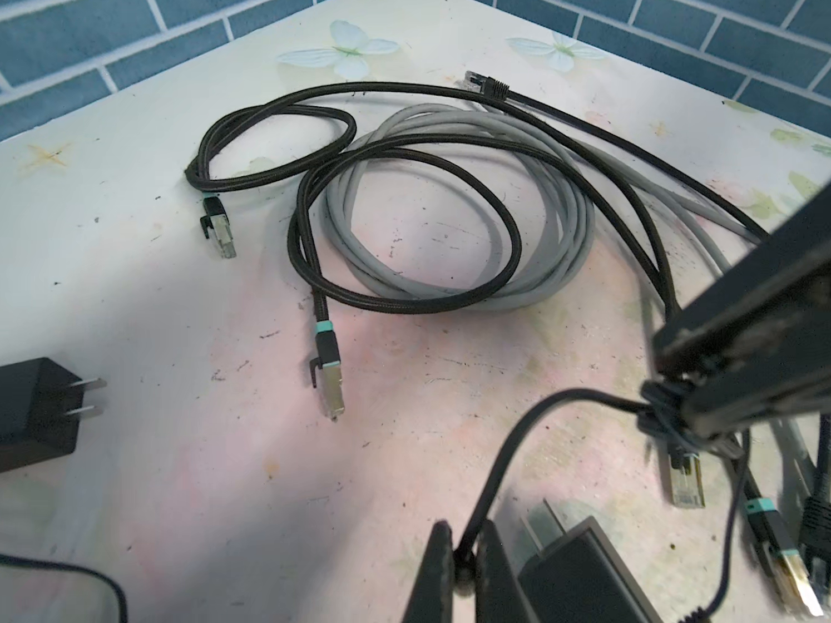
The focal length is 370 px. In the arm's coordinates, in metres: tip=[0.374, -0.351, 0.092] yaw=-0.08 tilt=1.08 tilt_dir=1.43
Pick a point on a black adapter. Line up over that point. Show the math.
Black adapter: at (25, 424)
Where the gripper would land: (435, 564)
Error right in the picture ≈ -0.164 m
Error up in the picture ≈ 0.043 m
Picture right, in the arm's axes = (cos(yaw), sin(yaw)) = (cos(-0.08), sin(-0.08)) = (0.997, -0.080)
Picture up, in the arm's axes = (-sin(yaw), cos(yaw)) = (0.080, 0.997)
Move = error right * picture right + error up * picture up = -0.164 * (0.997, -0.080) + 0.043 * (0.080, 0.997) = (-0.160, 0.056) m
Goal = tip + move = (0.374, -0.351) + (-0.160, 0.056) = (0.214, -0.295) m
Length of the move = sqrt((-0.160)^2 + 0.056^2) = 0.170 m
Already lined up (within 0.02 m)? 0.170 >= 0.02, so no
